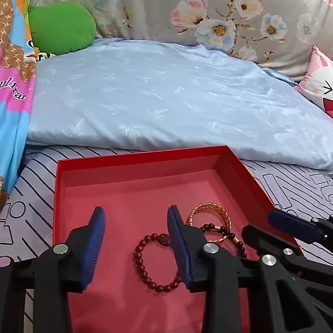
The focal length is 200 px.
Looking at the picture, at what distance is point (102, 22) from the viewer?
745mm

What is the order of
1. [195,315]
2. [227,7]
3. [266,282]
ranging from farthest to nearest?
[227,7], [195,315], [266,282]

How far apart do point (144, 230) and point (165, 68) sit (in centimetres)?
53.3

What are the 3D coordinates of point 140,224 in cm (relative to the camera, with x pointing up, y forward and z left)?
(-6.8, 22.4, 2.9)

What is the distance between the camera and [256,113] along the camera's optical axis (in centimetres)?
45.6

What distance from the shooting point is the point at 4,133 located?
0.239 m

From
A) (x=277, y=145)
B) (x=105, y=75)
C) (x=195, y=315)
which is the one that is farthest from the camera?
(x=105, y=75)

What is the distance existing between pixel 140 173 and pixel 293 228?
0.200 m

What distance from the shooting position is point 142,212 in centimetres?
23.8

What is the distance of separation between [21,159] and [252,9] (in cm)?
114.2

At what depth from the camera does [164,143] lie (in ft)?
0.988

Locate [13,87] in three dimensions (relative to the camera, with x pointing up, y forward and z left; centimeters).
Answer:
(16.1, 29.0, 30.3)

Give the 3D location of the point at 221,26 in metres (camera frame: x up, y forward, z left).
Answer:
(0.703, 0.804, -0.314)

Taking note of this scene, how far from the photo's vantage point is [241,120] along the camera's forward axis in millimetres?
402

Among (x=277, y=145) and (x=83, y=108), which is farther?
(x=277, y=145)

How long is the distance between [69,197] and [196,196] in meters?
0.170

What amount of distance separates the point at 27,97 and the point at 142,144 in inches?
9.82

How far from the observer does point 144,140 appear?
0.297m

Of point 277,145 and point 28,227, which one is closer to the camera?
point 28,227

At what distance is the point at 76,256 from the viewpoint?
0.069 meters

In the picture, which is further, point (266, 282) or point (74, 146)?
point (74, 146)

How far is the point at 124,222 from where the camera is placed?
222 mm

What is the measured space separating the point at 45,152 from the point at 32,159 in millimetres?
25
